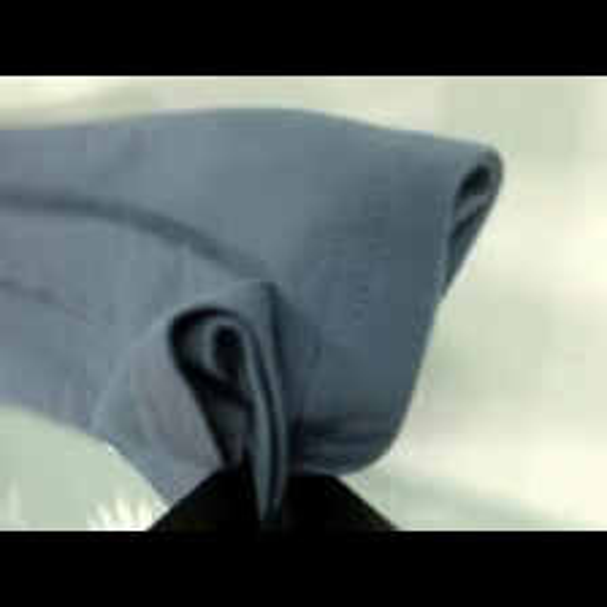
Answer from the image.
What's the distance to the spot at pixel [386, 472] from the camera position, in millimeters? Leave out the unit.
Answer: 265
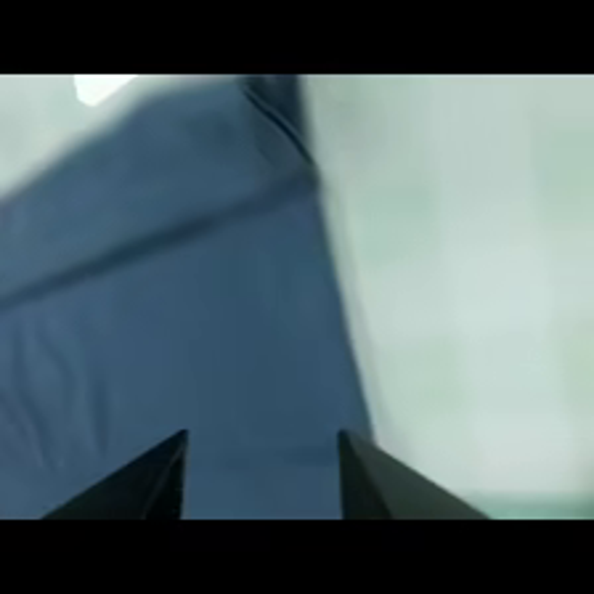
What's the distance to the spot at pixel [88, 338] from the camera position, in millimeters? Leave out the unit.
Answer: 432
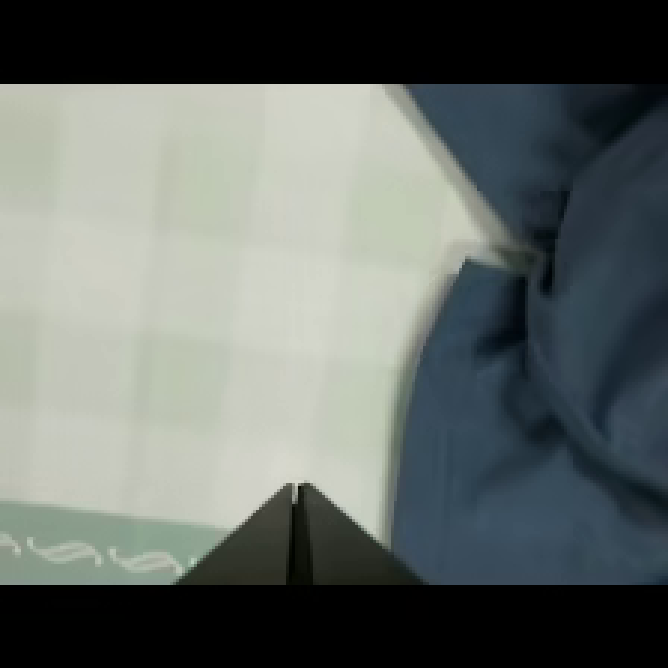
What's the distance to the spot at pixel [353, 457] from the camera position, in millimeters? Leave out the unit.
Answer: 310
